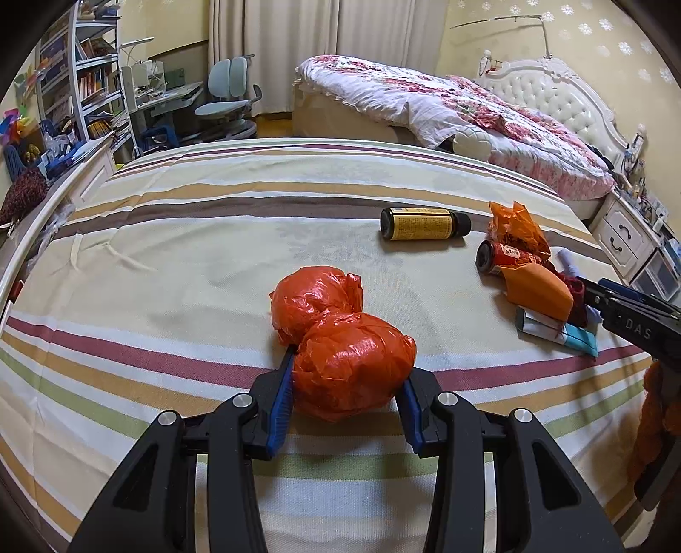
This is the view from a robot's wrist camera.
**Question:** For someone being photographed and looking back at this camera, is the orange bag at column 511, row 227 on their left or right?
**Answer:** left

**Question:** After a vertical flip of this frame, where would the orange bag at column 511, row 227 appear: right or left?
**Answer:** right

